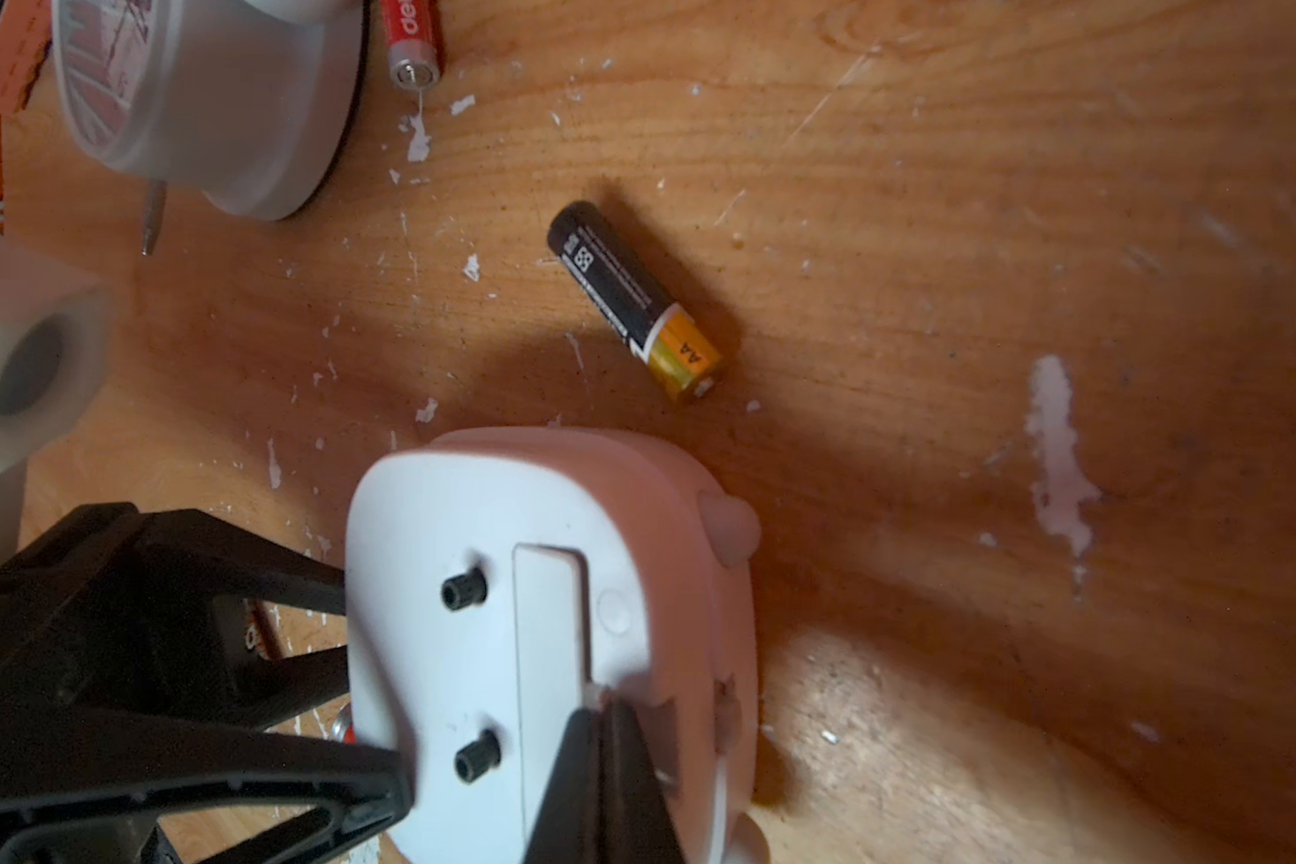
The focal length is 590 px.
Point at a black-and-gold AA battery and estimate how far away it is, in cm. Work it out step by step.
Location: (654, 323)
Edge pixels: (560, 212), (707, 390)
Apparent span = sqrt((707 - 560)**2 + (390 - 212)**2) = 231 px
Actual span ~ 4.9 cm
Depth = focal length * actual span / apparent span = 590 * 4.9 / 231 = 12.5 cm
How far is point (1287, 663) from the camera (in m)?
0.079
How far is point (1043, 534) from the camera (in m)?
0.094
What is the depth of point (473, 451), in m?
0.114
